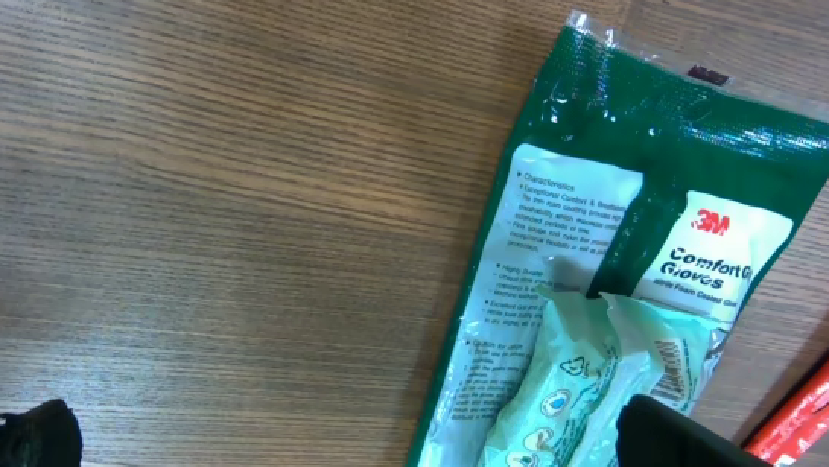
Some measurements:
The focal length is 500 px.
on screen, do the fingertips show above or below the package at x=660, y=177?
Below

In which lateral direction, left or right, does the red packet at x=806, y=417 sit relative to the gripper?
right

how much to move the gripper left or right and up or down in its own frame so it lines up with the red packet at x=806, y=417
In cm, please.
right 22.8 and down 11.4

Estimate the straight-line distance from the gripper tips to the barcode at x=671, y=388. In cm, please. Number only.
14.9

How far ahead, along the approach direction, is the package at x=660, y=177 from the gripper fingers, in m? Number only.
0.108

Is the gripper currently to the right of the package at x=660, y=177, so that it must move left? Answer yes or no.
No

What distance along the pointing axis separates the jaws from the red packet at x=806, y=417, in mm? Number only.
117

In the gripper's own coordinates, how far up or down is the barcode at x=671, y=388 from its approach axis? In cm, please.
down 5.5

